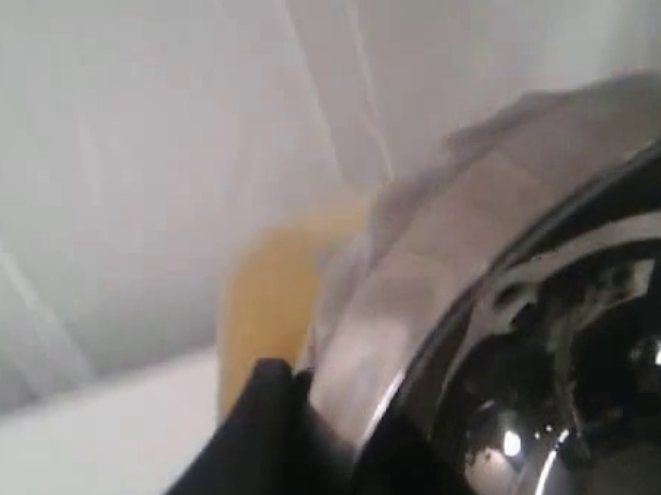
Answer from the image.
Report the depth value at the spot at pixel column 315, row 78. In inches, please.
The spot at pixel column 315, row 78 lies at roughly 21 inches from the camera.
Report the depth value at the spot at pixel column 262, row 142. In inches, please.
The spot at pixel column 262, row 142 lies at roughly 22 inches from the camera.
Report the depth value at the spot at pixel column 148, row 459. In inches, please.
The spot at pixel column 148, row 459 lies at roughly 22 inches from the camera.
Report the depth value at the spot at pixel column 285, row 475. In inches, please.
The spot at pixel column 285, row 475 lies at roughly 3 inches from the camera.
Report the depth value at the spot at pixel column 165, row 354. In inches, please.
The spot at pixel column 165, row 354 lies at roughly 27 inches from the camera.
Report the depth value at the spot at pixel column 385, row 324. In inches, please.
The spot at pixel column 385, row 324 lies at roughly 3 inches from the camera.
